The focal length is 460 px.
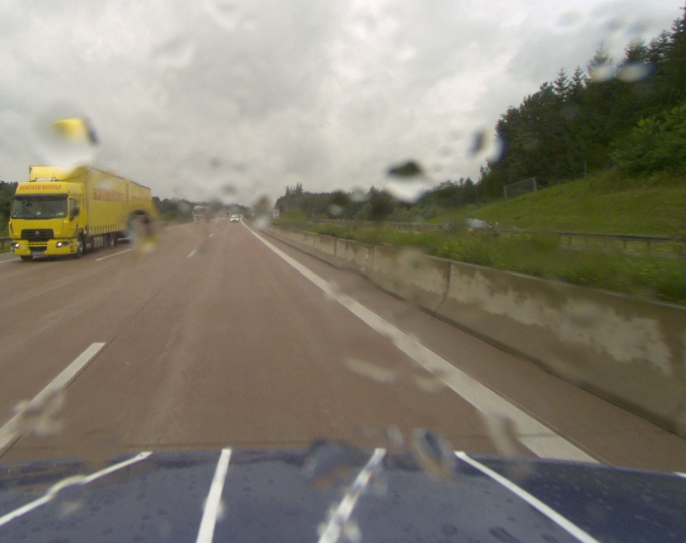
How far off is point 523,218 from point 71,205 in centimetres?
4331

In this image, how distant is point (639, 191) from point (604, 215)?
429 cm

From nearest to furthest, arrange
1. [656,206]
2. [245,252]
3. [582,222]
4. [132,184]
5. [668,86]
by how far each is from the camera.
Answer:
[245,252]
[132,184]
[656,206]
[582,222]
[668,86]

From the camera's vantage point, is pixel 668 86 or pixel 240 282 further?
pixel 668 86

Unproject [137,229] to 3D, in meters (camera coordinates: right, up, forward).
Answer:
(-13.35, 2.63, 27.08)

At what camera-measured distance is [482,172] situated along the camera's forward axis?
79.9 meters

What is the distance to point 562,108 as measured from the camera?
61524mm

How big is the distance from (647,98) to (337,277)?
171ft

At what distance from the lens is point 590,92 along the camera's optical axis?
5518 cm

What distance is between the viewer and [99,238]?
63.8 ft

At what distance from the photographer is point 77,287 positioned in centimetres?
1014

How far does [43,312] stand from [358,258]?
7.16 meters

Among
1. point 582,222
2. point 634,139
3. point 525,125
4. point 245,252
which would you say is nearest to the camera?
point 245,252

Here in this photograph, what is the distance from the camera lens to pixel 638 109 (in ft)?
176

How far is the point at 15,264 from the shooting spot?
1524 cm

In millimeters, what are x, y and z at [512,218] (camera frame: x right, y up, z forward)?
(15812, 5630, 51097)

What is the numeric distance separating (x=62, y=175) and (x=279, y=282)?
37.7 ft

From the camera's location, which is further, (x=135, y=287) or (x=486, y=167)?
(x=486, y=167)

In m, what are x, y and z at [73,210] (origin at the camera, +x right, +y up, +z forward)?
(-10.95, 2.37, 16.31)

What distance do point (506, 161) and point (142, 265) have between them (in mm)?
58551

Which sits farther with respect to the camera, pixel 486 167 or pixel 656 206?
pixel 486 167

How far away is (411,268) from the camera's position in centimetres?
845

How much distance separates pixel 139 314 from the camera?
7487mm
